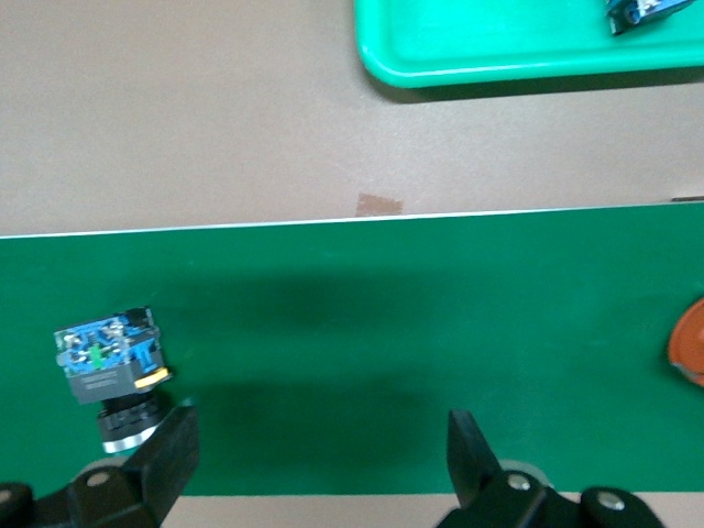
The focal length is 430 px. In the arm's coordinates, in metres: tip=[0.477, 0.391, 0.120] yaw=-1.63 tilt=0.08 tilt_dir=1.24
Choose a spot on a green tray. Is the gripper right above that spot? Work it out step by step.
Green tray: at (416, 43)
Spot straight below the gripper: (341, 369)
Gap right in the picture ≈ 0.044 m
Gap up in the picture ≈ 0.187 m
Picture right, in the arm's axes = (cos(yaw), sin(yaw)) = (cos(-1.63), sin(-1.63)) = (-0.059, -0.998)
Picture up, in the arm's axes = (-sin(yaw), cos(yaw)) = (0.998, -0.059)
Move = gap right * picture right + gap up * picture up = 0.044 * (-0.059, -0.998) + 0.187 * (0.998, -0.059) = (0.184, -0.055) m
Target = tip + move = (0.477, 0.391) + (0.184, -0.055) = (0.661, 0.336) m
Length of the move = sqrt(0.184^2 + (-0.055)^2) = 0.192 m
Lined up (within 0.02 m)? 0.192 >= 0.02, so no
